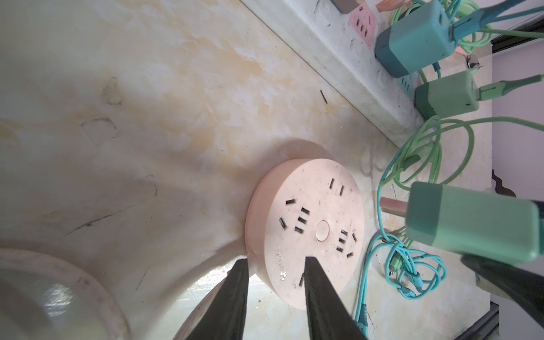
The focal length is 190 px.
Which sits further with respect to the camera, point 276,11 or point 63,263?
point 276,11

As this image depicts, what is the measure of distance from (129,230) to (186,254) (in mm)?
34

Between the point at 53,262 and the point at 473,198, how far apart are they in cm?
19.7

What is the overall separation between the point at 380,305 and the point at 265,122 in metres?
0.24

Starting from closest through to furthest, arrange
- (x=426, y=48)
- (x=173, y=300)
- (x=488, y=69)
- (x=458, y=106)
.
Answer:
(x=173, y=300) → (x=426, y=48) → (x=458, y=106) → (x=488, y=69)

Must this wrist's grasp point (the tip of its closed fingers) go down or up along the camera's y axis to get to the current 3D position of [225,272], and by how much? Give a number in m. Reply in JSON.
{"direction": "down", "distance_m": 0.019}

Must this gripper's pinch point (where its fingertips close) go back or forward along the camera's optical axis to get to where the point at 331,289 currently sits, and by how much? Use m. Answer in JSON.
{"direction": "back", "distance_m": 0.023}

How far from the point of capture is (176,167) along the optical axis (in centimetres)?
11.5

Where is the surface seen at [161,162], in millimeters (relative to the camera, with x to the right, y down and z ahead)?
(-66, 0, 111)

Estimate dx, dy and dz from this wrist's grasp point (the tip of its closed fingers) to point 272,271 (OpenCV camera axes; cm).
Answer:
(-0.1, 1.1, 2.0)

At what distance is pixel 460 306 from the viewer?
377mm

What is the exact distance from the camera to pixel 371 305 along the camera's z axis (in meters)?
0.22

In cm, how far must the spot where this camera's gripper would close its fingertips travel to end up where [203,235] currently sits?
5.3

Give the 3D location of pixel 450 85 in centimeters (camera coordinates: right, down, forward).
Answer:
(17.8, -7.3, 19.2)

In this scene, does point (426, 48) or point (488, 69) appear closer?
point (426, 48)

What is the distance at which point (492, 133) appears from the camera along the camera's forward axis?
607 millimetres

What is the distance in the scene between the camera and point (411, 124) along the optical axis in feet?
0.70

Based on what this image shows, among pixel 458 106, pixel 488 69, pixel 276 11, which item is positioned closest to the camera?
pixel 276 11

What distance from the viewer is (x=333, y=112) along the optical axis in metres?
0.19

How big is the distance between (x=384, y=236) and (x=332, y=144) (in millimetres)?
124

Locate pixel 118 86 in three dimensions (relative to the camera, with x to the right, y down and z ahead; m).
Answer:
(-0.083, -0.038, 0.101)

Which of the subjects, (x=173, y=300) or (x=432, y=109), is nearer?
(x=173, y=300)

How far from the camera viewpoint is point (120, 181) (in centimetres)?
10.0

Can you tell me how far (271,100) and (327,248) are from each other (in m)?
0.12

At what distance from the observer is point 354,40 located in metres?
0.16

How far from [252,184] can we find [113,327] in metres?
0.10

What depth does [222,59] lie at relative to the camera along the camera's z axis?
130 millimetres
